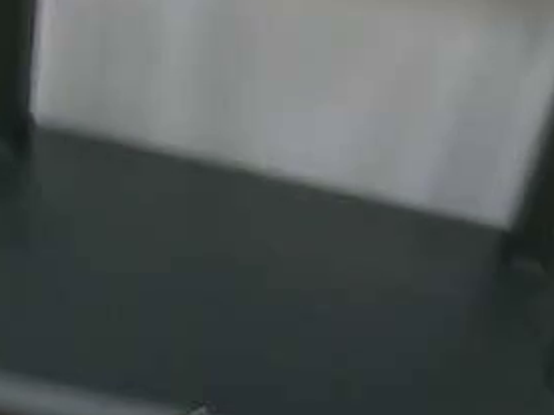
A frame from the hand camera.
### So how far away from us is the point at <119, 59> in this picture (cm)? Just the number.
84.3

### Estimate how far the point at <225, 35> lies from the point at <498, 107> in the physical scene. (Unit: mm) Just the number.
285

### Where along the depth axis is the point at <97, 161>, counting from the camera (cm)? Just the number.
77.0

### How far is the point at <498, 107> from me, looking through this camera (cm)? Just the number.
77.7

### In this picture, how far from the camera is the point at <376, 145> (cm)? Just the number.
81.4

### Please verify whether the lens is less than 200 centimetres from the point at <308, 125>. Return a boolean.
True

